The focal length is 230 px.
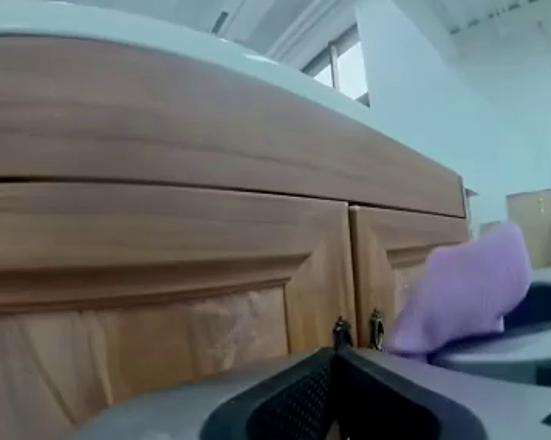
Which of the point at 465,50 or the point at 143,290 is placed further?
the point at 465,50

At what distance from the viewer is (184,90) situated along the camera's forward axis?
0.112 metres

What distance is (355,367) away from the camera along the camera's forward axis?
0.269 feet

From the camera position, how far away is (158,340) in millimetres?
98

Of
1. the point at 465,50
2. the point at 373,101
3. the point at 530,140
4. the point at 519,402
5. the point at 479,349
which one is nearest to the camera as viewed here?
the point at 519,402

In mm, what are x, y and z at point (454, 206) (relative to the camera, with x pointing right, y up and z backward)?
(249, 22, -268)

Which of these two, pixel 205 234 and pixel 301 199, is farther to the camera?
pixel 301 199

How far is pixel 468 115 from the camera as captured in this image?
1.699m

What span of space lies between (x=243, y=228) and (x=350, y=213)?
8.1 centimetres

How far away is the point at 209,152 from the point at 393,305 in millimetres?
183

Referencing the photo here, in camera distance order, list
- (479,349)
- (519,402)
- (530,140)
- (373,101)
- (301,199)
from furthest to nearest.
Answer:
(373,101) → (530,140) → (301,199) → (479,349) → (519,402)

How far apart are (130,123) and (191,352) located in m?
0.108

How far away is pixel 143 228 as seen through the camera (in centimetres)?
9.7

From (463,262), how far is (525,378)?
0.067 meters

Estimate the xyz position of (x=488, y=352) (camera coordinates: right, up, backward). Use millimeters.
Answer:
(98, -64, -71)

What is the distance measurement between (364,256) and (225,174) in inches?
4.29

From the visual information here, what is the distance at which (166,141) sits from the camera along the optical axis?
0.105m

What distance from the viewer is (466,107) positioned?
1.704 m

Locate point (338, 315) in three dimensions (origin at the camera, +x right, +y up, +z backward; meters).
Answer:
(0.039, -0.062, -0.140)

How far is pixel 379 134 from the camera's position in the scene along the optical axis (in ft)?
0.632

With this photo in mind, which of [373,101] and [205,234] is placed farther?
[373,101]

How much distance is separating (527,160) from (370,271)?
2353 mm

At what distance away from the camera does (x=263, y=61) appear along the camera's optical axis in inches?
5.48
